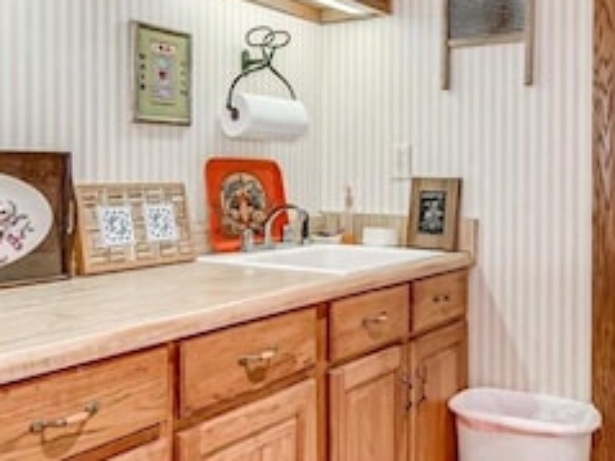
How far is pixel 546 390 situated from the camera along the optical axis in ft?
8.01

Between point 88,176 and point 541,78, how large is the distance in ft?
4.64

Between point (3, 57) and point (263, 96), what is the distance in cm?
87

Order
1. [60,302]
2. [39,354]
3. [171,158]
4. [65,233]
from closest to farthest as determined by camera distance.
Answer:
[39,354] → [60,302] → [65,233] → [171,158]

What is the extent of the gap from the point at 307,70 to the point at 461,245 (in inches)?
34.2

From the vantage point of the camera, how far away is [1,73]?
1825mm

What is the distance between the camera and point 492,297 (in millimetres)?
2529

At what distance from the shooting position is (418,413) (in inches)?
89.7

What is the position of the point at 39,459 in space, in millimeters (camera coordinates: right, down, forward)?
(-417, 351, 1253)

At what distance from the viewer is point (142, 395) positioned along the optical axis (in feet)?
4.65

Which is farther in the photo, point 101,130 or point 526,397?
point 526,397

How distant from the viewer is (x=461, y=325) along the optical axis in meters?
2.54

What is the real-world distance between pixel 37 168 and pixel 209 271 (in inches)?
20.1

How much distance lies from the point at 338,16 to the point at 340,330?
134cm

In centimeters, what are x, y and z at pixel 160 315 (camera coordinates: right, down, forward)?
(-27, 15, 145)

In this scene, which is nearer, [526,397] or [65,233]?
[65,233]

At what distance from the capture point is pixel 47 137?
194 centimetres

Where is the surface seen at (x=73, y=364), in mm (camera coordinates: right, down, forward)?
(-377, 210, 1275)

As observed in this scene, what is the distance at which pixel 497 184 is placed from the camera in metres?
2.48

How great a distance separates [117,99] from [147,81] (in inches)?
4.7

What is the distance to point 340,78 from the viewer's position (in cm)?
281

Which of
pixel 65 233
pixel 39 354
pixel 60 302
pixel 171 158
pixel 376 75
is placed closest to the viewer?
pixel 39 354
